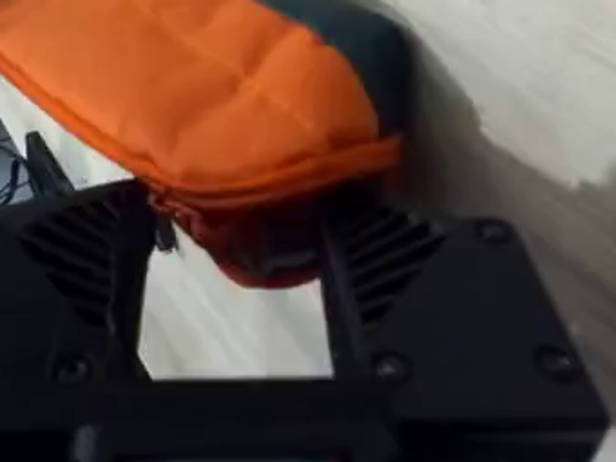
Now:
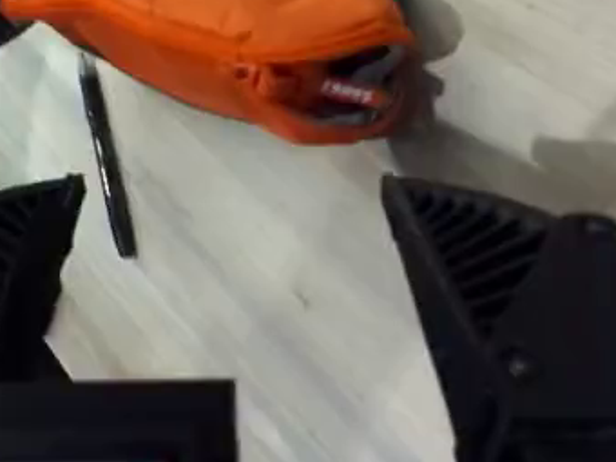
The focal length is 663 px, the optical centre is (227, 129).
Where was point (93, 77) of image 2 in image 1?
hidden
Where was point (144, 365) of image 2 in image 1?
[203, 374]
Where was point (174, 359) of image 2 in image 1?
[226, 371]
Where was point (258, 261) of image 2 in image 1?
hidden
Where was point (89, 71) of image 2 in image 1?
hidden
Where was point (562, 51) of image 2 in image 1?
out of view
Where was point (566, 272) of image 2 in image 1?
on the gripper
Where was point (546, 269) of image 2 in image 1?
on the gripper
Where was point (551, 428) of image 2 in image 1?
on the gripper
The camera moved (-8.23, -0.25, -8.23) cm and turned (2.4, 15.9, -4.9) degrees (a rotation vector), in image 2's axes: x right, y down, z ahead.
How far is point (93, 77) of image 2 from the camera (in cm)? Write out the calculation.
In image 1: hidden, so can't triangulate
Depth ≈ 45.7 cm
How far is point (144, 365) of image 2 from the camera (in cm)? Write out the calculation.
In image 1: (203, 374)
Lens distortion: small
With the camera's turn undone = (203, 374) rotated by (-2.4, -15.9, 4.9) degrees = (-14, 410)
Disparity in x = -14 − 144 = -158 px
Pixels from centre = -14 − 227 = -241 px
Depth = (focal length × move right − pixels from centre × move ahead) ÷ disparity = (663 × (-8.23) − (-241) × (-8.23)) ÷ (-158) = (-5456.49 − 1983.43) ÷ (-158) = -7439.92 ÷ (-158) = 47.1 cm
